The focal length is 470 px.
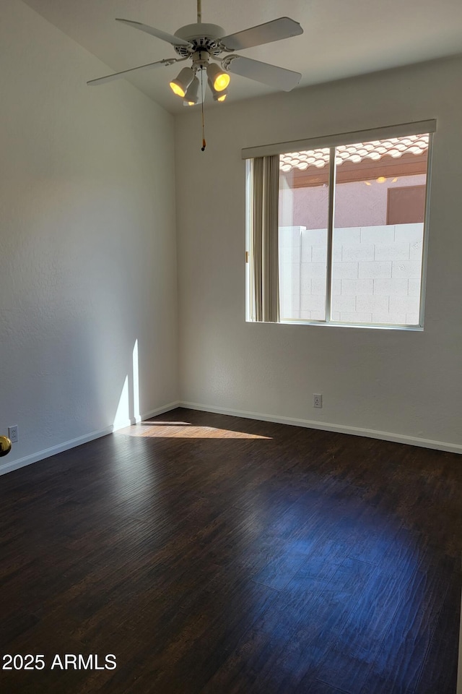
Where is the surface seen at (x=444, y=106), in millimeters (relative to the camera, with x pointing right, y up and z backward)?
(1583, 1781, -3500)

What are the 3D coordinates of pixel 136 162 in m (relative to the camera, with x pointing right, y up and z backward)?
(-0.87, 1.71, -4.38)

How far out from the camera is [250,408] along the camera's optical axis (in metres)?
4.71

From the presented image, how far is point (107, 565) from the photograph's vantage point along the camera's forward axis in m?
2.29

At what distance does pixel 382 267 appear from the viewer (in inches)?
155

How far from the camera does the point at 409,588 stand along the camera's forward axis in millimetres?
2133

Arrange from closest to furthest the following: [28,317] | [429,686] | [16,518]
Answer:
[429,686], [16,518], [28,317]

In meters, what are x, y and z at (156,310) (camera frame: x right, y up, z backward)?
(-0.75, 0.37, -4.76)

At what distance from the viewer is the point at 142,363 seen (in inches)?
182

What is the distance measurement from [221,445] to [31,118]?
2.87 metres

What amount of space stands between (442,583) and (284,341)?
257cm

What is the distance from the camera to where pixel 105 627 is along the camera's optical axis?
1891 mm

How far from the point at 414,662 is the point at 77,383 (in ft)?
10.00

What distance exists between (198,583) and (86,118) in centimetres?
352

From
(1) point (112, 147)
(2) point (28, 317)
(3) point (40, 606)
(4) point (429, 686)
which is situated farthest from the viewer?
(1) point (112, 147)

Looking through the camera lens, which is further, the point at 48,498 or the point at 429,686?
the point at 48,498

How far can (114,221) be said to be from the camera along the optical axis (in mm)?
4164

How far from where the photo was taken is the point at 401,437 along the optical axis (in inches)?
154

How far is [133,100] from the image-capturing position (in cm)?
426

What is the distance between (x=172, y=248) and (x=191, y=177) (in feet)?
2.40

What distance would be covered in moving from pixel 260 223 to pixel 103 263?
1488 mm

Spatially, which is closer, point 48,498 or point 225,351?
point 48,498

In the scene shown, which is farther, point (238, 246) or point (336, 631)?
point (238, 246)
